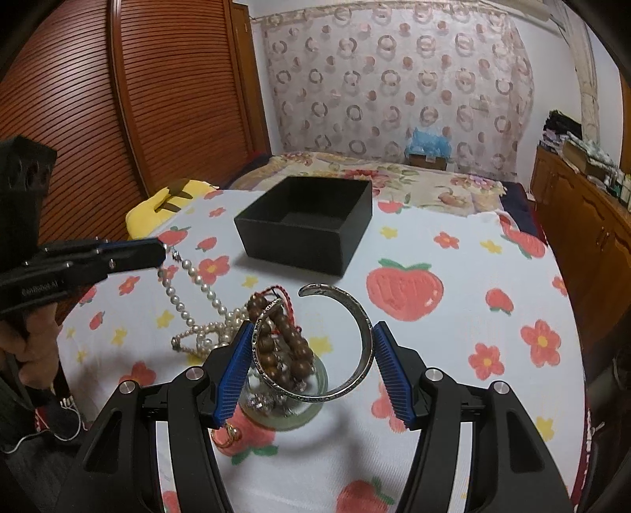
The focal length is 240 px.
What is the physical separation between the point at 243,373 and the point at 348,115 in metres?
2.199

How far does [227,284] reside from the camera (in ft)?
0.872

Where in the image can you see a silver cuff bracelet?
[355, 328]

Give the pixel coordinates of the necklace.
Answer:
(209, 294)

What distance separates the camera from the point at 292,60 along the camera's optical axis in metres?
1.593

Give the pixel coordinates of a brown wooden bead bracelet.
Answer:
(288, 343)

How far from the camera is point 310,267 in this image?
0.260m

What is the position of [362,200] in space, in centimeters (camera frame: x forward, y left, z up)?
(26.0, -5.3, 7.3)

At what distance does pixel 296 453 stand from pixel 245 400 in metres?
0.055

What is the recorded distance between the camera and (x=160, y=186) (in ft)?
2.740

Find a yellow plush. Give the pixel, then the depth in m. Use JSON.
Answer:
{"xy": [169, 205], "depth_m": 0.678}

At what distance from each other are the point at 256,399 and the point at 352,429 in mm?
71

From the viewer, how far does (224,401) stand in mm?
69

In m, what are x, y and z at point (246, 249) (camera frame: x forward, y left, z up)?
(0.289, 0.084, 0.020)

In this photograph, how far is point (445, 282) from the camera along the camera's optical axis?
225 mm

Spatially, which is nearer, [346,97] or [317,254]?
[317,254]

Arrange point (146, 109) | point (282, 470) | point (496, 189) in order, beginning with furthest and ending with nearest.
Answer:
point (496, 189) → point (146, 109) → point (282, 470)

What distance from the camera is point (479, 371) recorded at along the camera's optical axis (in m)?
0.149

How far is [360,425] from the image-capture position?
0.459ft

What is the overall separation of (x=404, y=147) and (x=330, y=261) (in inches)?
79.26

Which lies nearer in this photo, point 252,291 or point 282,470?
point 282,470

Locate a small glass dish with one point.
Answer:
(316,406)

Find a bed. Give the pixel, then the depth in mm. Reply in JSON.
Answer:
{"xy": [394, 173], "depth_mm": 1163}
